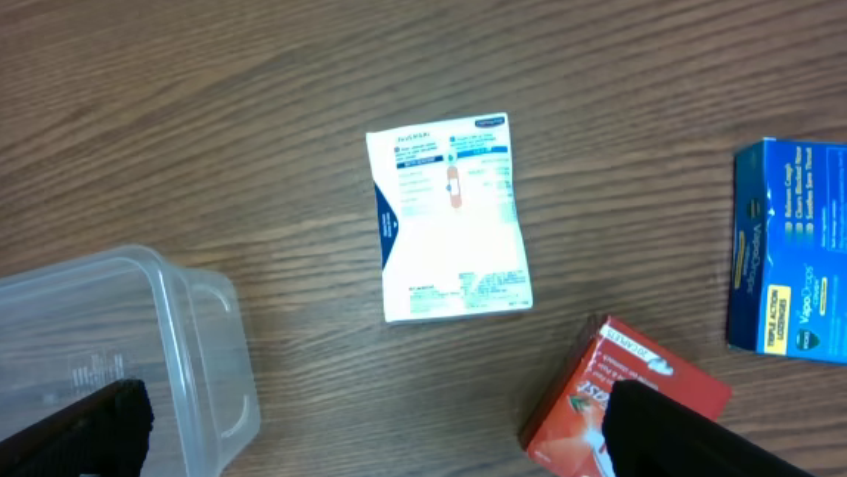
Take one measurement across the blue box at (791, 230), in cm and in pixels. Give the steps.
True size ≈ 11.0 cm
Endpoints: (786, 354), (796, 141)
Size in the image = √((796 - 786)² + (354 - 141)²) = 213 px
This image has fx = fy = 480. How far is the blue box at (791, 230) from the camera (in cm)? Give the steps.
Depth = focal length × true size / size in the image = 480 × 11.0 / 213 = 24.8 cm
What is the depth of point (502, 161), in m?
0.258
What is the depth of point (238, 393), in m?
0.294
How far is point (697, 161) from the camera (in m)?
0.282
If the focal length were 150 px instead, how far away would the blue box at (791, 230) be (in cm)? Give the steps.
Depth = focal length × true size / size in the image = 150 × 11.0 / 213 = 7.7 cm
